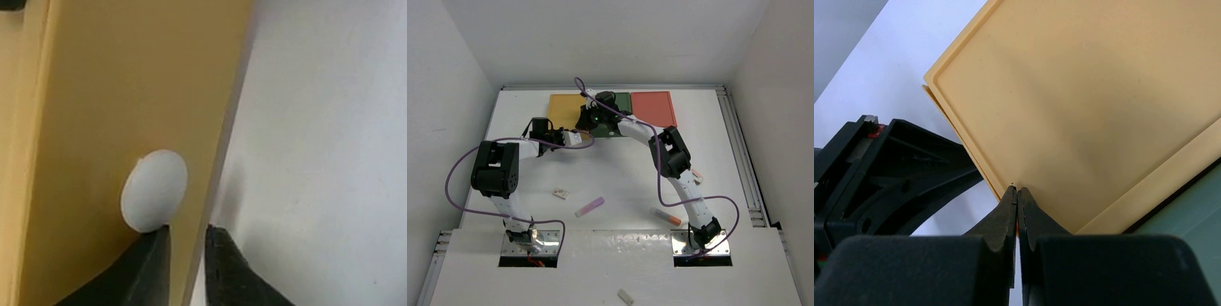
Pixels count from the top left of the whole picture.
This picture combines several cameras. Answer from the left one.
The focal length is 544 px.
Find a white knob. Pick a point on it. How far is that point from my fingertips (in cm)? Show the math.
Where the fingertips would meet: at (184, 241), depth ≈ 14.9 cm
White knob: at (154, 187), depth ≈ 13.8 cm
Ahead = object depth - fingertip depth = 13.8 - 14.9 = -1.1 cm
Right of the fingertips ≈ -0.7 cm
Down from the fingertips ≈ -1.5 cm
Straight-line distance = √(ahead² + right² + down²) = √((-1.1)² + (-0.7)² + (-1.5)²) = 2.0 cm
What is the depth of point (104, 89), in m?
0.114
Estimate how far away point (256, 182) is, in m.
0.165
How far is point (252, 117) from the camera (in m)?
0.162
